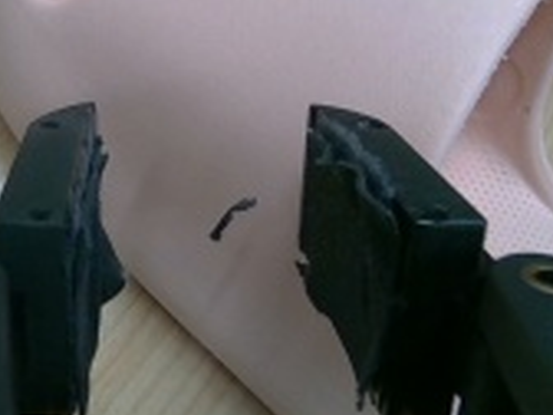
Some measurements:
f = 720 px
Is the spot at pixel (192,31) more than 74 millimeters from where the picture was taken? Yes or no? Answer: Yes.
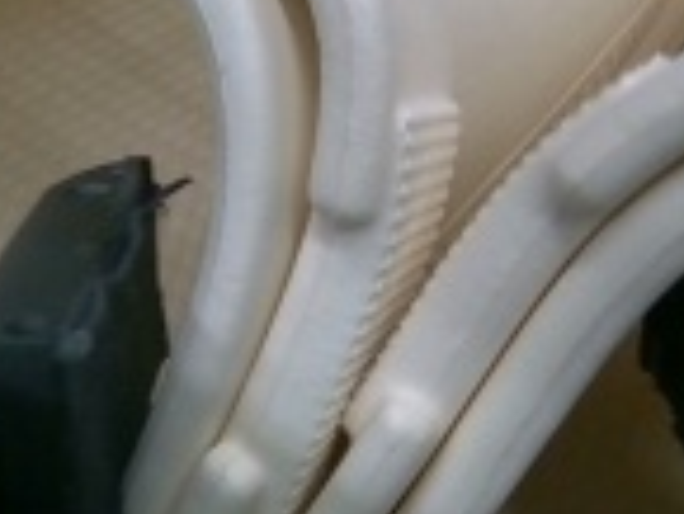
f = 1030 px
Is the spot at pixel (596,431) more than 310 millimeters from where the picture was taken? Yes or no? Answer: No.
